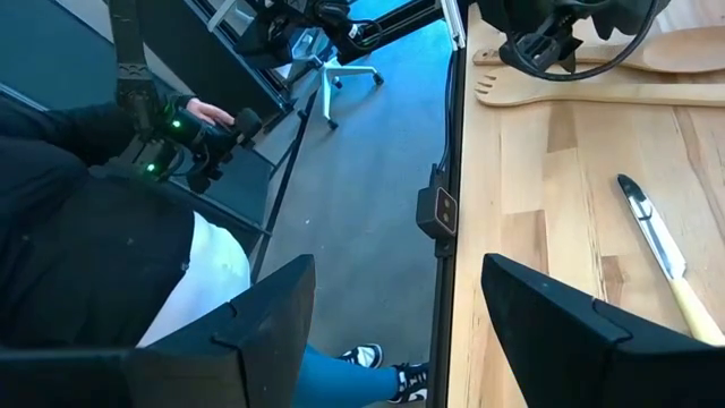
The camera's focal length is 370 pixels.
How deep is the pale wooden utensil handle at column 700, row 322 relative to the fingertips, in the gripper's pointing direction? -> roughly 12.3 cm
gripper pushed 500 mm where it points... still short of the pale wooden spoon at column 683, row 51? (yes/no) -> no
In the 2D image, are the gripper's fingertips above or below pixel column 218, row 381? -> above
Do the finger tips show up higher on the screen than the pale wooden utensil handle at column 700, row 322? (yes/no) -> yes
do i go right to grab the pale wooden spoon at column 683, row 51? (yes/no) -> yes
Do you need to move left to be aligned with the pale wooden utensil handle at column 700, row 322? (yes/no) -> no
